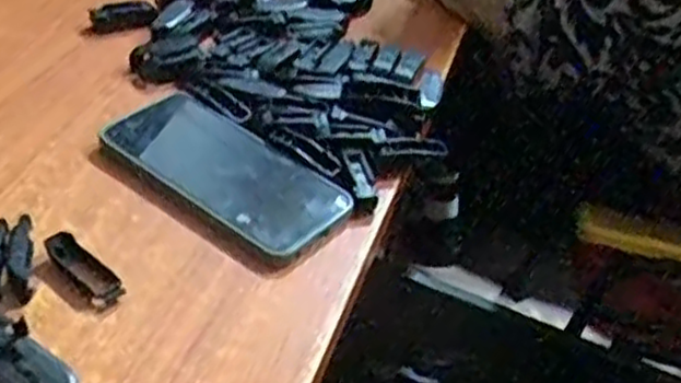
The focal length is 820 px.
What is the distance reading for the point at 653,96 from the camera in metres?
0.752

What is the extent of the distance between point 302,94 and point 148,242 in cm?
17.2

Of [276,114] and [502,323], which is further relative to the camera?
[502,323]

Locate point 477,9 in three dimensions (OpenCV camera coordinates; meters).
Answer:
(0.123, -0.164, 0.738)

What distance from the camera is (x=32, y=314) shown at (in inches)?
17.10

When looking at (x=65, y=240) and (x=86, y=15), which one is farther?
(x=86, y=15)

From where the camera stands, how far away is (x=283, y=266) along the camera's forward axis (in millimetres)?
479

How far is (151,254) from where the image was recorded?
0.476 m

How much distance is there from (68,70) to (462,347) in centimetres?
50.1

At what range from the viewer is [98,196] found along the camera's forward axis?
511 millimetres

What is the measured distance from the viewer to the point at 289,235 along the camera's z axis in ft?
1.612

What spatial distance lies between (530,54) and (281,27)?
0.222m

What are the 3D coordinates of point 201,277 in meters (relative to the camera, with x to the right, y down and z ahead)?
(-0.080, 0.049, 0.469)

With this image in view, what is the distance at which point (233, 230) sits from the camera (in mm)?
491

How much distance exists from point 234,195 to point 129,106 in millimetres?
132

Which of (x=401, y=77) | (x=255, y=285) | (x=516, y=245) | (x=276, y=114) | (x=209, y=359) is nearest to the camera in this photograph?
(x=209, y=359)

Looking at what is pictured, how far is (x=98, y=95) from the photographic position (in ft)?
1.954

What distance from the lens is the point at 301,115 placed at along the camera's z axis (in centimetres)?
57.6

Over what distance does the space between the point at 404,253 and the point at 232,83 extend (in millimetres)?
849

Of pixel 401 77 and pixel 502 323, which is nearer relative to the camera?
pixel 401 77

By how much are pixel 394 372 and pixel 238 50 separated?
1.349 feet

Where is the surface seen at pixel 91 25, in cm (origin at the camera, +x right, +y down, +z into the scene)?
(-19.9, -13.2, 65.3)

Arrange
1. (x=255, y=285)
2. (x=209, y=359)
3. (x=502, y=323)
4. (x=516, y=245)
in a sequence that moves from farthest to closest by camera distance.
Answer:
(x=516, y=245) > (x=502, y=323) > (x=255, y=285) > (x=209, y=359)
